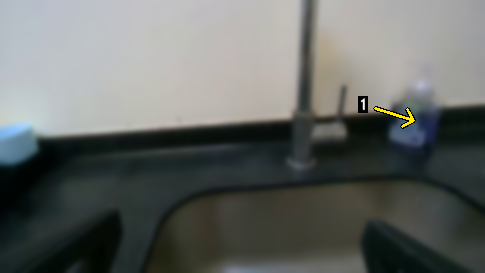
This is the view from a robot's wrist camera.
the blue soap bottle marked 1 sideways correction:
28.8 cm right
